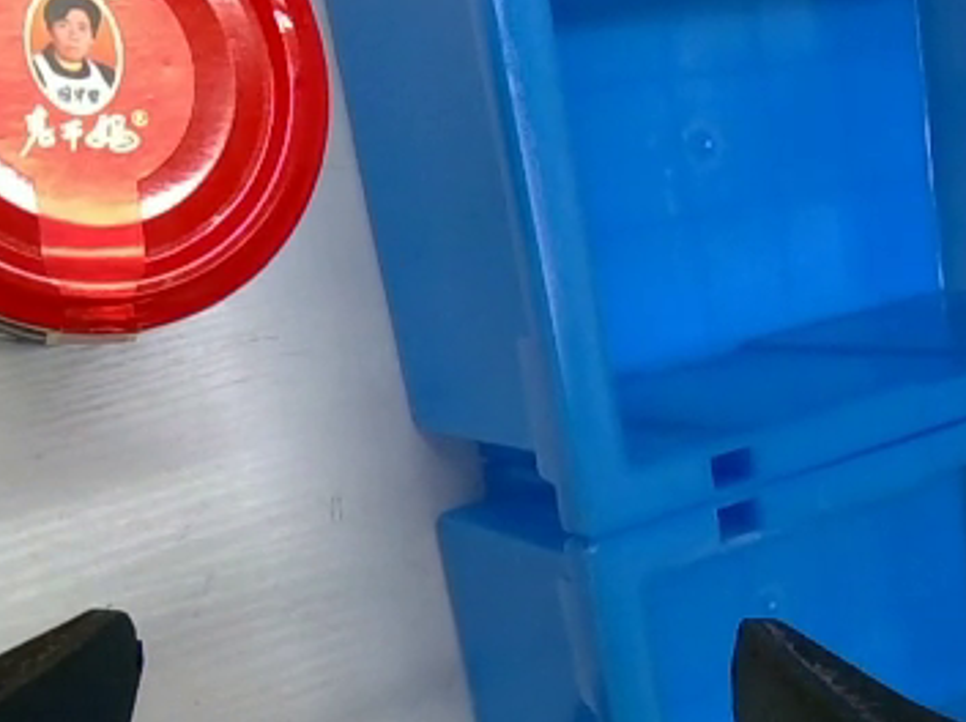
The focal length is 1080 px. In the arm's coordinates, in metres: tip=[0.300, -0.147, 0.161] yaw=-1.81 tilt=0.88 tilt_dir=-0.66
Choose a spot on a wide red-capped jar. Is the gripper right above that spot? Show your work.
Wide red-capped jar: at (58, 86)
Spot straight below the gripper: (198, 529)
Error right in the image ≈ -0.044 m
Error up in the image ≈ 0.073 m
Image right, in the arm's axes = (cos(yaw), sin(yaw)) = (cos(-1.81), sin(-1.81)) = (-0.237, -0.972)
Image up, in the arm's axes = (-sin(yaw), cos(yaw)) = (0.972, -0.237)
Move = error right · image right + error up · image up = -0.044 · (-0.237, -0.972) + 0.073 · (0.972, -0.237) = (0.081, 0.025) m
Target = tip + move = (0.300, -0.147) + (0.081, 0.025) = (0.381, -0.122) m
Distance to move = √(0.081² + 0.025²) = 0.085 m
Lined up (within 0.02 m)? 0.085 ≥ 0.02, so no
